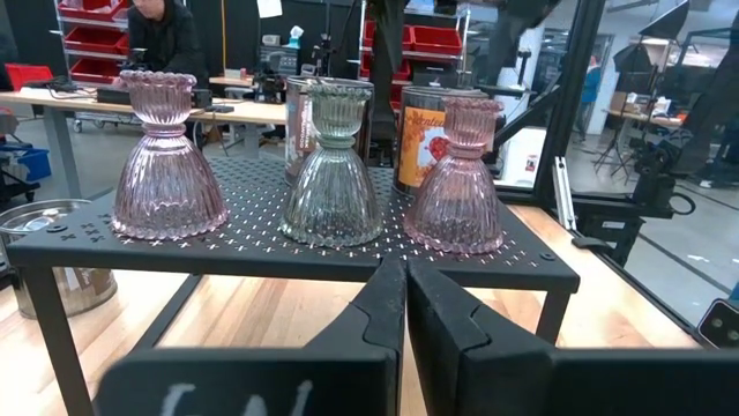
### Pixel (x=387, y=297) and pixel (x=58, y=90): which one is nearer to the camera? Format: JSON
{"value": "pixel (x=387, y=297)"}

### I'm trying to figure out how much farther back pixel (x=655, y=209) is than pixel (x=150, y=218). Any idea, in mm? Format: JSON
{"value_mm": 549}

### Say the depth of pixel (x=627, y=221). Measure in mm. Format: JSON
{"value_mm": 768}

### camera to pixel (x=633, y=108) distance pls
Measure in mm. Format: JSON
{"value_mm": 3267}

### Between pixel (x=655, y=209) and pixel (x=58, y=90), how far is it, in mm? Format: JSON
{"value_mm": 2622}

